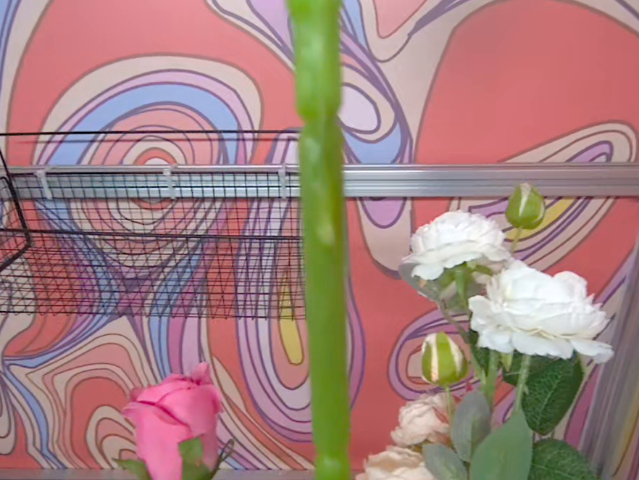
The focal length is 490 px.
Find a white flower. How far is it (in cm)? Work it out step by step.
Location: (538, 315)
Opposite edges: (538, 354), (546, 273)
Apparent size = sqrt((546 - 538)^2 + (354 - 273)^2) = 81 px
Real size ≈ 4.3 cm
Depth = focal length * real size / apparent size = 490 * 4.3 / 81 = 26.0 cm
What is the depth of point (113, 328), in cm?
70.4
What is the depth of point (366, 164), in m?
0.592
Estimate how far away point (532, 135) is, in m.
0.575
